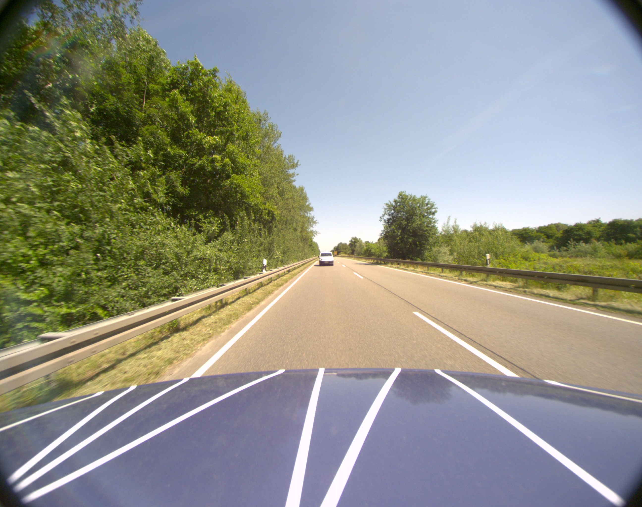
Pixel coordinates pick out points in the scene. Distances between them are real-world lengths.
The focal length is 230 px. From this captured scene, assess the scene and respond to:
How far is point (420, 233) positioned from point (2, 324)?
28.5 metres

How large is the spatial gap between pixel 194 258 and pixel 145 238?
1.64m

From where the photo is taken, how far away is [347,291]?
969cm

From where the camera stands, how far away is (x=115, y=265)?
6525mm

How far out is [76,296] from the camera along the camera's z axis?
15.7ft

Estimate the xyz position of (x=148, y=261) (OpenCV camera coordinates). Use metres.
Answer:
(-5.77, 0.18, 7.50)

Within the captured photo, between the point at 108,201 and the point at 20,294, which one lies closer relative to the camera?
the point at 20,294

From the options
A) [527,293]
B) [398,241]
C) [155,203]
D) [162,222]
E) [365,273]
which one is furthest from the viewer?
[398,241]

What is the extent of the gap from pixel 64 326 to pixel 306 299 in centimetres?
584

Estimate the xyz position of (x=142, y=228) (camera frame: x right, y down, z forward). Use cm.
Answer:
(-635, -98, 798)

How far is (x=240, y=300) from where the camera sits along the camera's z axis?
25.3 feet

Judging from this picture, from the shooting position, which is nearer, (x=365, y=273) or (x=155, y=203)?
(x=155, y=203)

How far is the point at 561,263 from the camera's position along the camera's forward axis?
2242 cm

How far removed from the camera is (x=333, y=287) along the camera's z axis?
36.0ft

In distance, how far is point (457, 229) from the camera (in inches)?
1543

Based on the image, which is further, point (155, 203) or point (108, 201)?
point (155, 203)

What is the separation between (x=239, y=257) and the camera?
13.6m

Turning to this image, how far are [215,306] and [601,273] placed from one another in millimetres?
28951

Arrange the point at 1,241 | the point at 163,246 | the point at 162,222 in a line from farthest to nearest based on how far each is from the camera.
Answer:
the point at 162,222 > the point at 163,246 > the point at 1,241

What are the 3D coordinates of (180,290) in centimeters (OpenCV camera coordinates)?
(-494, 119, 786)

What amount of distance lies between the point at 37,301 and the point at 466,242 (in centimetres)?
4057

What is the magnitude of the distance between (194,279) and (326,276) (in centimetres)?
857

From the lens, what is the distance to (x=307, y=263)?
112 feet
